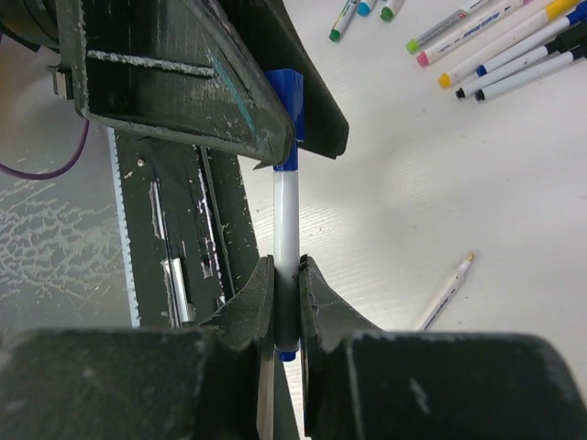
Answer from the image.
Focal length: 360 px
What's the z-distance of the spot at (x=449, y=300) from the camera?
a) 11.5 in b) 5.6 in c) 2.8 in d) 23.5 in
a) 11.5 in

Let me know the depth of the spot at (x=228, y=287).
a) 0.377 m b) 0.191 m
a) 0.377 m

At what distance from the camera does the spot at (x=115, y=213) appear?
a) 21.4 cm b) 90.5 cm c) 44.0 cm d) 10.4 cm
c) 44.0 cm

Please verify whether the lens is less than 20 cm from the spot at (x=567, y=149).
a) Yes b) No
b) No

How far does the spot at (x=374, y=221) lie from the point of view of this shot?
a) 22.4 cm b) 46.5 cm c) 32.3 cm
c) 32.3 cm

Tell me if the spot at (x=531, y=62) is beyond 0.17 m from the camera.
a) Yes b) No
a) Yes

